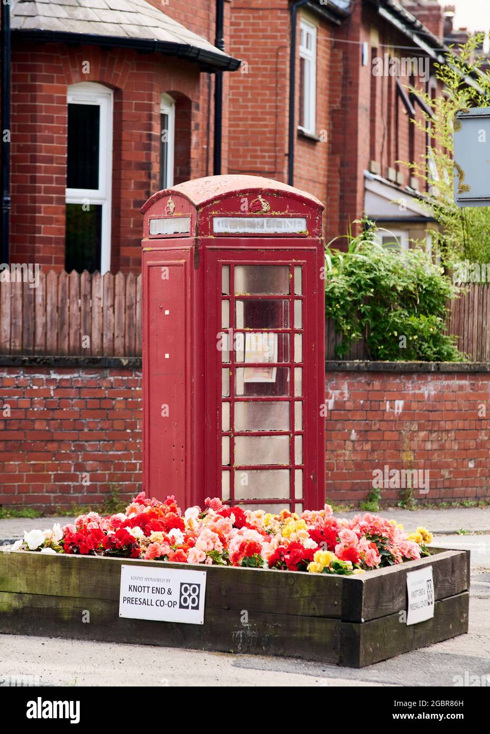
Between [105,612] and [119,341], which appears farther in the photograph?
[119,341]

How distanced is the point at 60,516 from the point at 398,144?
601 inches

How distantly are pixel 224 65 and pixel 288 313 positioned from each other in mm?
8234

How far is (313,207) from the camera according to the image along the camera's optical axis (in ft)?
24.3

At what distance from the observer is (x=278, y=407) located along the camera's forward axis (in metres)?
7.51

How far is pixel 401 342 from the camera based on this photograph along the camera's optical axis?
12.5 metres

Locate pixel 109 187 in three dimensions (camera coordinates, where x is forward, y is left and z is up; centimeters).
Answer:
(1384, 165, 218)

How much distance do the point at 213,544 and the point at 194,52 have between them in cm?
897

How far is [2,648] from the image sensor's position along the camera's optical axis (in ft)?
20.6

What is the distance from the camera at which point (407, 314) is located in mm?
12602

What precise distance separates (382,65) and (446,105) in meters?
7.30

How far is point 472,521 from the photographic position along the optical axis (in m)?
11.7

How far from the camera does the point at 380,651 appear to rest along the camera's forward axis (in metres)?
6.06

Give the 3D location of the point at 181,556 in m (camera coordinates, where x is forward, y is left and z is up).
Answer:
(6.38, 0.35, -1.06)

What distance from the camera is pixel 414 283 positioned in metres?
12.6

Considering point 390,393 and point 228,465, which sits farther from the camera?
point 390,393

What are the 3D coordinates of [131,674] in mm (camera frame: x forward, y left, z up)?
(5750, 572, -1552)

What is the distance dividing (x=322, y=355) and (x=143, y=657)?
246 centimetres

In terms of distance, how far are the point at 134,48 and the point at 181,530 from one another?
27.1 ft

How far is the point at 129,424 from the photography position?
11266 mm
